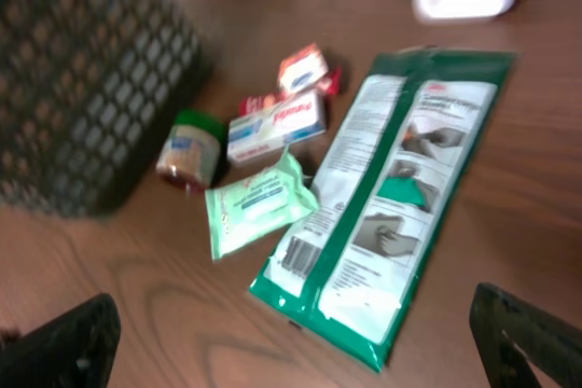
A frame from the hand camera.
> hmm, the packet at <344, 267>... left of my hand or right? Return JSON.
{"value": "right"}
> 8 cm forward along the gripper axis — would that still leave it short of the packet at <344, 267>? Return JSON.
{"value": true}
